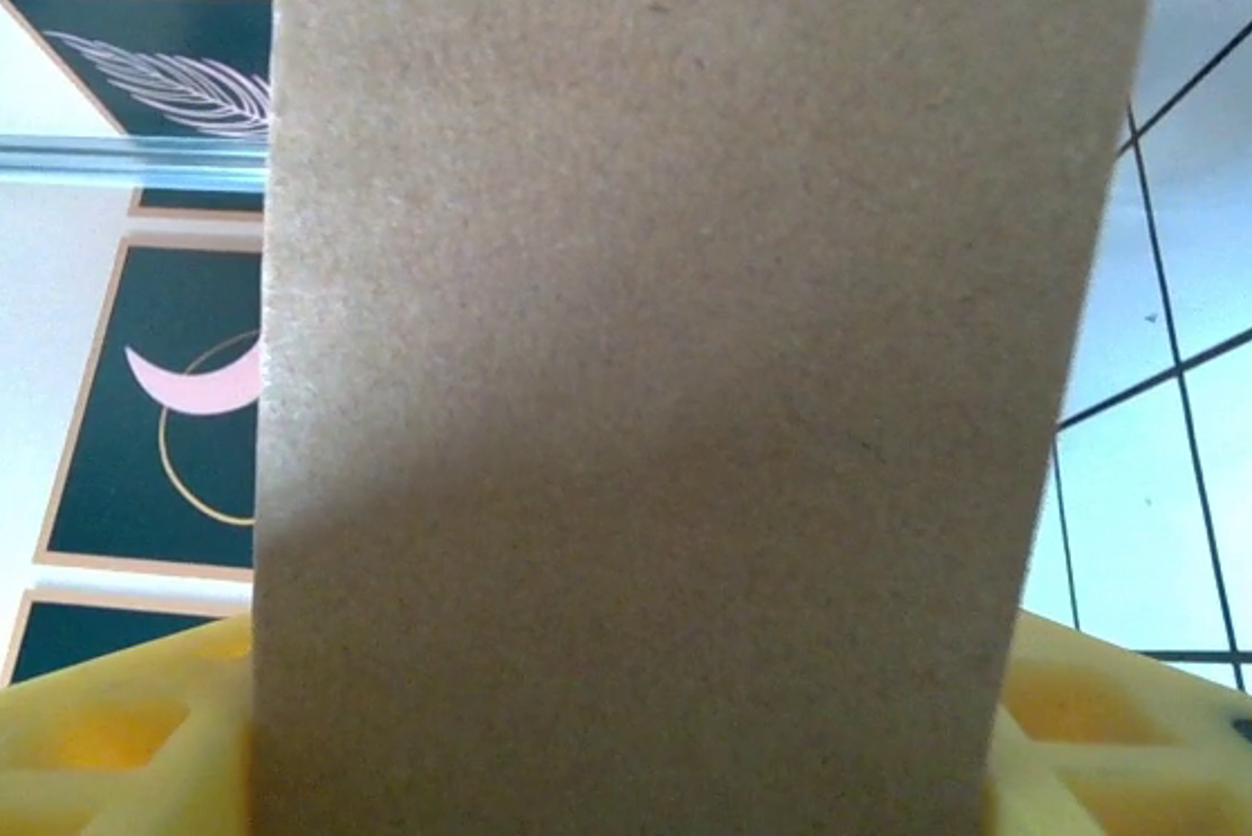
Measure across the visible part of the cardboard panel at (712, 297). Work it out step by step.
Physical span ≈ 5.2 cm
Endpoints: (267, 284), (1080, 308)
Span in pixels = √((1080 − 267)² + (308 − 284)²) = 813 px
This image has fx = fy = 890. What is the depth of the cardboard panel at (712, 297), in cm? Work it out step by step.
Distance = focal length × physical span ÷ span in pixels = 890 × 5.2 ÷ 813 = 5.7 cm
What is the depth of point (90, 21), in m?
0.734
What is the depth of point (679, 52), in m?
0.054
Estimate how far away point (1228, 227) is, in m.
0.305
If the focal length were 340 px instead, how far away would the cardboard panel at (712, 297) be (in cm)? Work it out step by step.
Distance = focal length × physical span ÷ span in pixels = 340 × 5.2 ÷ 813 = 2.2 cm
